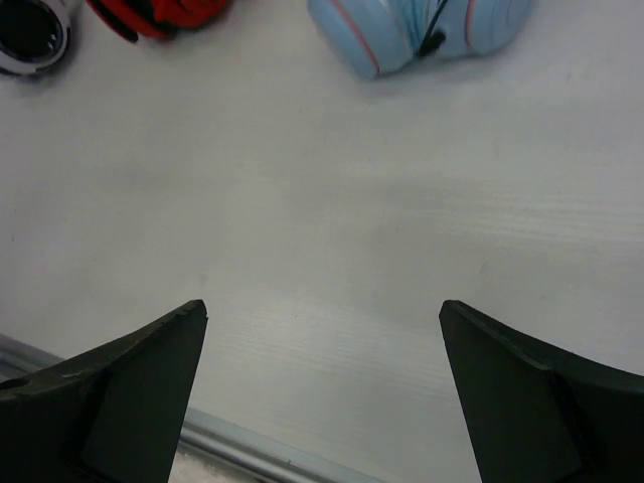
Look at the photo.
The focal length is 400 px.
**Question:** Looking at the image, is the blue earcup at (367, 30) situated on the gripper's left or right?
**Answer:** right

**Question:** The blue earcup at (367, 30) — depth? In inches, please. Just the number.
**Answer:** 9.3

